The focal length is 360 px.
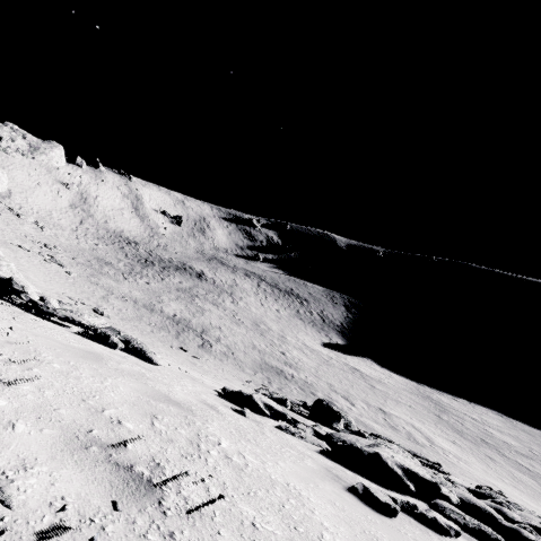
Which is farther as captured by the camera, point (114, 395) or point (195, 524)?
point (114, 395)

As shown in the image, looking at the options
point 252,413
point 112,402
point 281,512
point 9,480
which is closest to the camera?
point 9,480

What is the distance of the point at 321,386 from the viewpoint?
1263 inches

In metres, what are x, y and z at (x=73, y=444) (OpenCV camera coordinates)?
(-1.53, 1.34, 2.85)

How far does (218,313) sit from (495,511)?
1621 inches

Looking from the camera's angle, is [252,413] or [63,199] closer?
[252,413]

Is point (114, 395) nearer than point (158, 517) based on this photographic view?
No

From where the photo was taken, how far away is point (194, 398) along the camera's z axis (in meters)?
6.15

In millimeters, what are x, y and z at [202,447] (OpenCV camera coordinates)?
(-692, 1787, 3767)

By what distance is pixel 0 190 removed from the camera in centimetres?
6010

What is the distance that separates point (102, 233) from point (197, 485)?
7780 cm

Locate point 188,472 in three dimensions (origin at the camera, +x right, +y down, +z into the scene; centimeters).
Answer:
(-65, 158, 293)

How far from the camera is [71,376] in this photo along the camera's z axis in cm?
405

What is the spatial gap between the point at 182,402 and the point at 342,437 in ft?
12.8

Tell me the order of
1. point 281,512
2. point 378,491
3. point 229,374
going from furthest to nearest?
point 229,374 > point 378,491 > point 281,512

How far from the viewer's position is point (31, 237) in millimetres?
45970

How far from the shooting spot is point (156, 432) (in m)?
3.66

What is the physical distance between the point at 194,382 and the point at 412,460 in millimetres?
5157

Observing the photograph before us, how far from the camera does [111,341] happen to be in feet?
25.4

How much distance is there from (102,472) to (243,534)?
1.11m

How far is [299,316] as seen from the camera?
6766 centimetres

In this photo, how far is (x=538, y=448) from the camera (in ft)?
122

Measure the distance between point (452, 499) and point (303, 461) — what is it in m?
3.39
